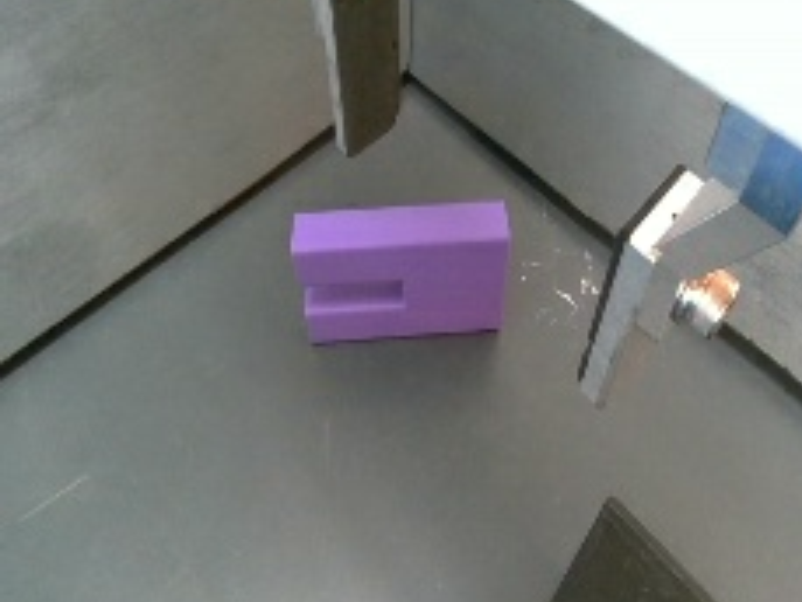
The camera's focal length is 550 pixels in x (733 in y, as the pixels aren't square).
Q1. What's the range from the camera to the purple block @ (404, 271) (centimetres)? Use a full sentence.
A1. The purple block @ (404, 271) lies at roughly 25.6 cm from the camera.

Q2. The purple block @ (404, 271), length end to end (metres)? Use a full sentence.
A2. Based on the photo, the length of the purple block @ (404, 271) is estimated at 0.097 m.

